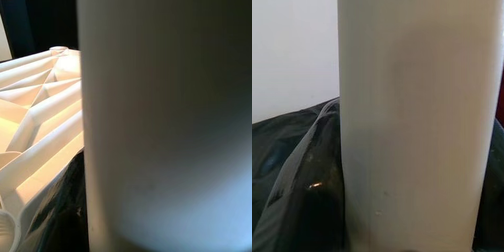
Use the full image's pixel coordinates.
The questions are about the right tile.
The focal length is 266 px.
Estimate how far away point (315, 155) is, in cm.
6.2
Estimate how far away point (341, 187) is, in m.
0.062
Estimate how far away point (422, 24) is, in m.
0.054
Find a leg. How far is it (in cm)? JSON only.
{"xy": [426, 100], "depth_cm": 5.4}
